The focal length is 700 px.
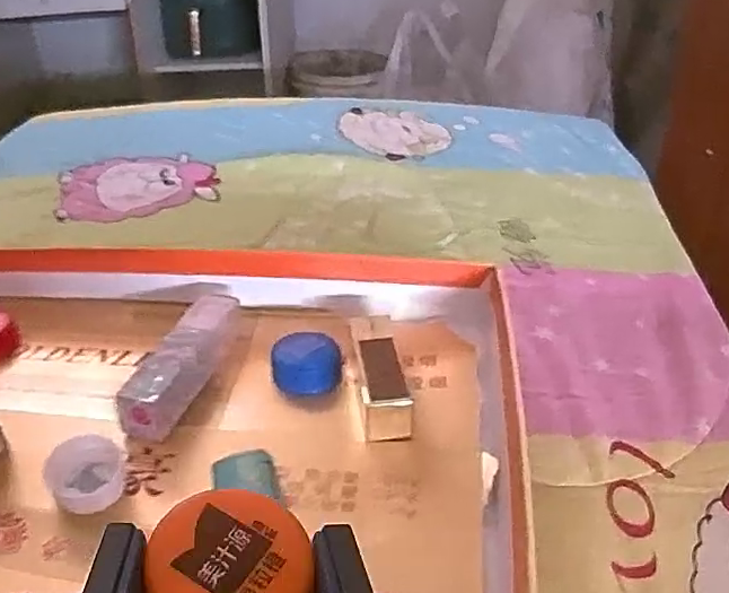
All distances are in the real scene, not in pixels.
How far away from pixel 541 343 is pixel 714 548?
0.128 meters

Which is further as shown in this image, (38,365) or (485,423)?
(38,365)

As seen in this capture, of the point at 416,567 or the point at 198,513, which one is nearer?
the point at 198,513

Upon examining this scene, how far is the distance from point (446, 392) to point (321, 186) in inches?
8.21

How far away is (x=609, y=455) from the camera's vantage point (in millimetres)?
265

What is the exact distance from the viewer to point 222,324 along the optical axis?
0.973ft

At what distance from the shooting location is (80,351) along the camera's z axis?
30.7cm

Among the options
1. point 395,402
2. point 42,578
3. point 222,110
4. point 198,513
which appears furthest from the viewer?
point 222,110

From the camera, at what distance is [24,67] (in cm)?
181.3

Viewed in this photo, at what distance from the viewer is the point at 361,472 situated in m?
0.247

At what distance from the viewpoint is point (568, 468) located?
0.260 metres

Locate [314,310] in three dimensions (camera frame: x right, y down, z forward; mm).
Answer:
(-24, 6, 329)

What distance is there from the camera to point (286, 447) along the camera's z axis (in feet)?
0.842

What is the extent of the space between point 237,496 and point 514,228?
0.326 m

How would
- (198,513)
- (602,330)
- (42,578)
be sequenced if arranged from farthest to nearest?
(602,330), (42,578), (198,513)

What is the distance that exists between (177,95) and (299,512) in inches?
65.62

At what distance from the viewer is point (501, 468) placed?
0.241 meters

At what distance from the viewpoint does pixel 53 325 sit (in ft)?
1.058

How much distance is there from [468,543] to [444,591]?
2.0 centimetres

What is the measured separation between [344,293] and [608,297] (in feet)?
0.472

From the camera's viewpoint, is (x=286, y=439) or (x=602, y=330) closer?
(x=286, y=439)

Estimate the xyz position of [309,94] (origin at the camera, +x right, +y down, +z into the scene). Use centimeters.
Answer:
(-12.7, -51.9, 174.0)

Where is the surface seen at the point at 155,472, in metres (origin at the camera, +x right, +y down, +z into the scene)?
(-0.077, 0.065, 0.245)
